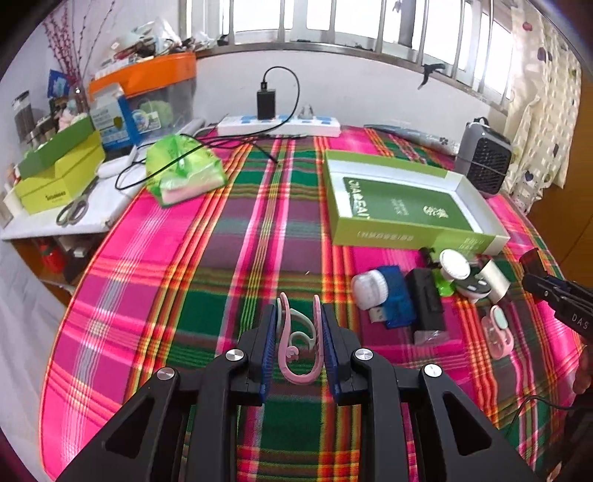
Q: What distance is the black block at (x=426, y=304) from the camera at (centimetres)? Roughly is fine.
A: 15
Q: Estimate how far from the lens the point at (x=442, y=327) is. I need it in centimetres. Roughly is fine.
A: 14
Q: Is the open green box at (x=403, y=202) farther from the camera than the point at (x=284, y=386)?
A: Yes
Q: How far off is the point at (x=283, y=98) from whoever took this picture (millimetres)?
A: 546
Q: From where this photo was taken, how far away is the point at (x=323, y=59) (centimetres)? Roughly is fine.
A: 46
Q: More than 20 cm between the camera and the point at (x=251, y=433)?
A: No
